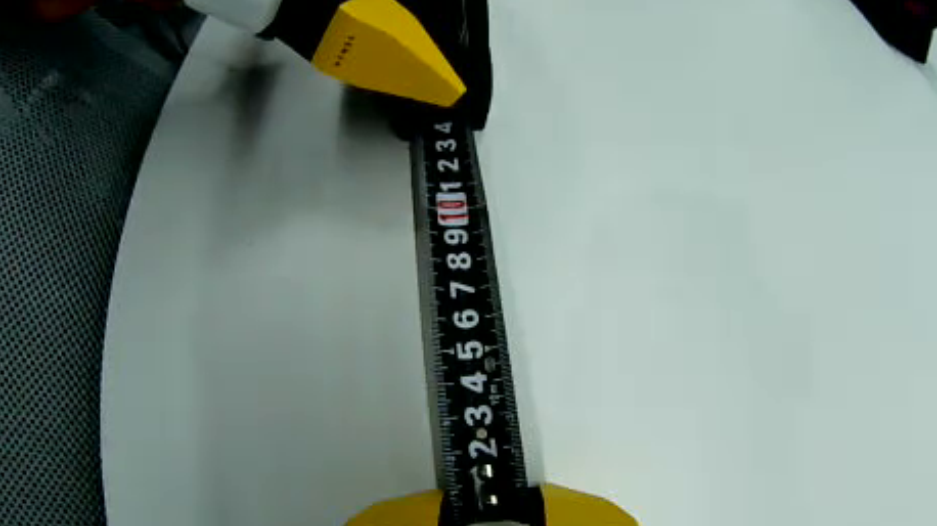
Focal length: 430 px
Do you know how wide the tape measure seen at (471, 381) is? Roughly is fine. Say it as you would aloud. two centimetres
